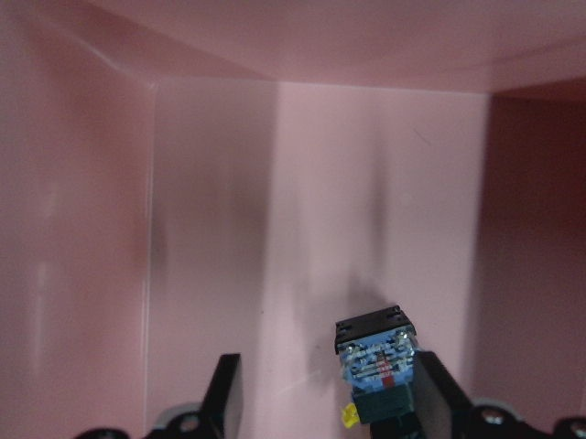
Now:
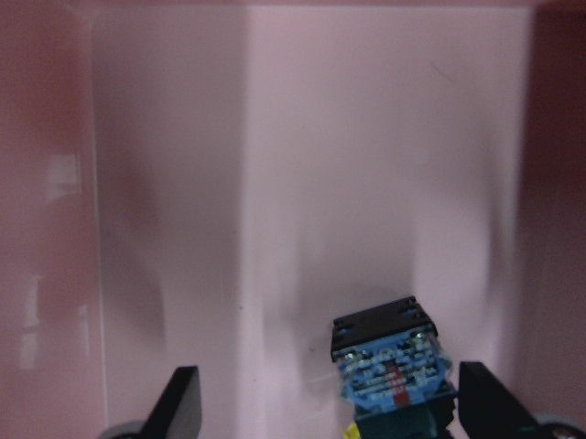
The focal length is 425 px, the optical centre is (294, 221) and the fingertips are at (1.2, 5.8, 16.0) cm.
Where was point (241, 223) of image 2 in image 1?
[265, 245]
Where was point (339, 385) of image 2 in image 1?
[342, 370]
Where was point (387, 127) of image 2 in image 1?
[380, 177]
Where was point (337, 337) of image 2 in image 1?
[339, 334]
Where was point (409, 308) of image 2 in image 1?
[395, 314]
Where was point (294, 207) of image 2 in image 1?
[307, 233]
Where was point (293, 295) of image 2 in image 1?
[304, 303]
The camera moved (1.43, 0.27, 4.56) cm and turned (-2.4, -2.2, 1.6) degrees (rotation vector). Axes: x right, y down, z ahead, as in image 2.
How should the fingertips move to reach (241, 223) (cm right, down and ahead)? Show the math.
Match in image 1: (265, 245)
Lens distortion: small
Without the rotation = (265, 245) rotated by (2.4, 2.2, -1.6) degrees = (282, 228)
Disparity in x = 282 - 241 = 41 px
Pixels from centre = 282 - 294 = -12 px
Depth = (focal length * move right - pixels from centre * move ahead) / disparity = (425 * 1.43 - (-12) * 4.56) / 41 = (607.75 - (-54.72)) / 41 = 662.47 / 41 = 16.2 cm
Right of the camera = (x - centre x) * depth / focal length = (241 - 294) * 16.2 / 425 = -2.0 cm
Down from the camera = (y - centre y) * depth / focal length = (223 - 221) * 16.2 / 425 = 0.1 cm
Offset = (right, down, depth) - fingertips = (-2.0, 0.1, 16.2) - (1.2, 5.8, 16.0) = (-3.2, -5.7, 0.2) cm
Between the fingers? no
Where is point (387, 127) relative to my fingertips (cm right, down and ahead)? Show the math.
Match in image 1: (380, 177)
Lens distortion: small
Without the rotation = (380, 177) rotated by (2.4, 2.2, -1.6) degrees = (396, 156)
Disparity in y = 156 - 127 = 29 px
Pixels from centre = 156 - 221 = -65 px
Depth = (focal length * move down - pixels from centre * move ahead) / disparity = (425 * 0.27 - (-65) * 4.56) / 29 = (114.75 - (-296.4)) / 29 = 411.15 / 29 = 14.2 cm
Right of the camera = (x - centre x) * depth / focal length = (387 - 294) * 14.2 / 425 = 3.1 cm
Down from the camera = (y - centre y) * depth / focal length = (127 - 221) * 14.2 / 425 = -3.1 cm
Offset = (right, down, depth) - fingertips = (3.1, -3.1, 14.2) - (1.2, 5.8, 16.0) = (1.9, -8.9, -1.8) cm
Between the fingers? no
